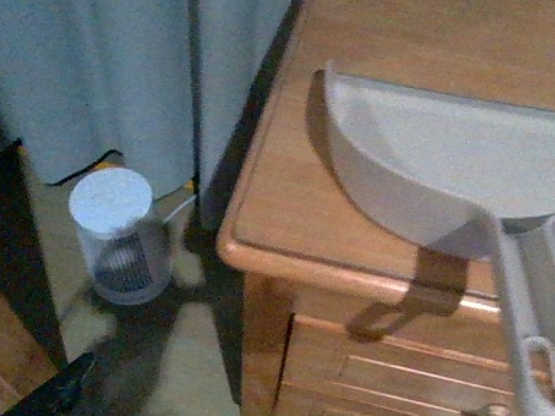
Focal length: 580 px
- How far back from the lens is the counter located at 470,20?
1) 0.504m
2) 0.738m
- 1)
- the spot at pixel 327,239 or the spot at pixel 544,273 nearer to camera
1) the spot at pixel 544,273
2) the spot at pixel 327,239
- 1)
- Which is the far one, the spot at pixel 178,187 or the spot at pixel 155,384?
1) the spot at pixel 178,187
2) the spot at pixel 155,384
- 1)
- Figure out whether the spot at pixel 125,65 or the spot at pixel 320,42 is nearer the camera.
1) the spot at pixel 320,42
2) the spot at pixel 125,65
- 1)
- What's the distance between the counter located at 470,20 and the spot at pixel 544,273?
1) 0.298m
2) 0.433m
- 1)
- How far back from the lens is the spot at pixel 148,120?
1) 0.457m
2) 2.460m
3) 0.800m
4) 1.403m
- 3)
